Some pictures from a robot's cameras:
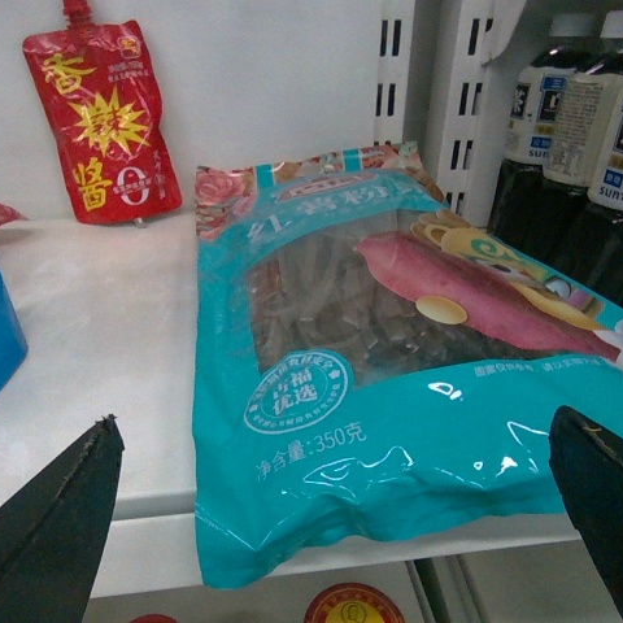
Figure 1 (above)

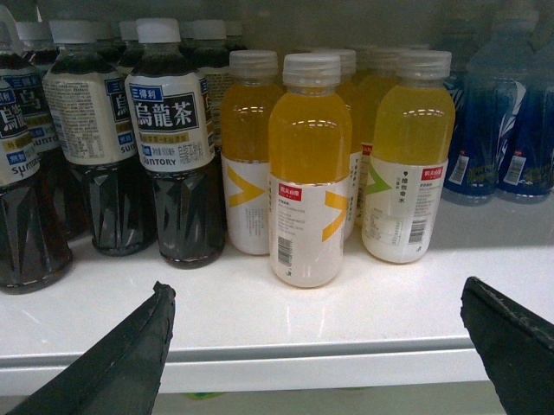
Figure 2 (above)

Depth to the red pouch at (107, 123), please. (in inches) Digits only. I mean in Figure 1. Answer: 16.2
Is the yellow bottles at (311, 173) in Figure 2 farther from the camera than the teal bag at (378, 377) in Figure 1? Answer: yes
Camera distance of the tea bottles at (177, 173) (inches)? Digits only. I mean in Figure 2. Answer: 11.0
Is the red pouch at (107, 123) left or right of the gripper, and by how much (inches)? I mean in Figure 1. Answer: 5.8 left
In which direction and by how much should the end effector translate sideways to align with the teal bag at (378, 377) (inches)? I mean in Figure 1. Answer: 1.0 right
